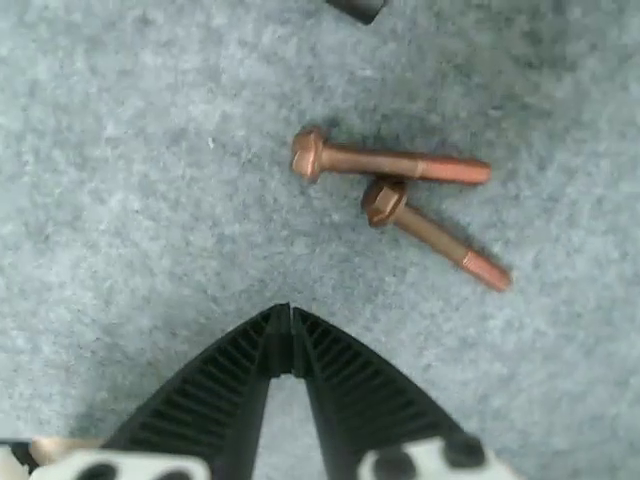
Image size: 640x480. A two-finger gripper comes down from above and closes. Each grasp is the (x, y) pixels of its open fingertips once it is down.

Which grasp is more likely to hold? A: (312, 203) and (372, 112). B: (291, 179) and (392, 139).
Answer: A

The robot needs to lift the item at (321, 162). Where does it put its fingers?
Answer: [[398, 276], [418, 111]]

